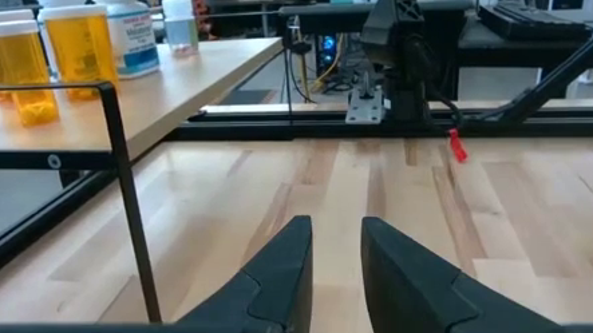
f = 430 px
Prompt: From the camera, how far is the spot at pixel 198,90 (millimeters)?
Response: Estimated at 331 mm.

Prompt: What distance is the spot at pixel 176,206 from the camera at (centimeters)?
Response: 47.1 cm, roughly.

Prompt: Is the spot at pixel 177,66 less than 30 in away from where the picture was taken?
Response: yes

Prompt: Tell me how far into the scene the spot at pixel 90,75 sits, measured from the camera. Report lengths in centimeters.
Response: I'd estimate 33.2 cm.

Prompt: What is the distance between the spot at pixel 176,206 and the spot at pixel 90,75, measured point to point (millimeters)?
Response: About 182 mm, straight-line.

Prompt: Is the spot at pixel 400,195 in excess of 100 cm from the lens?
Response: no

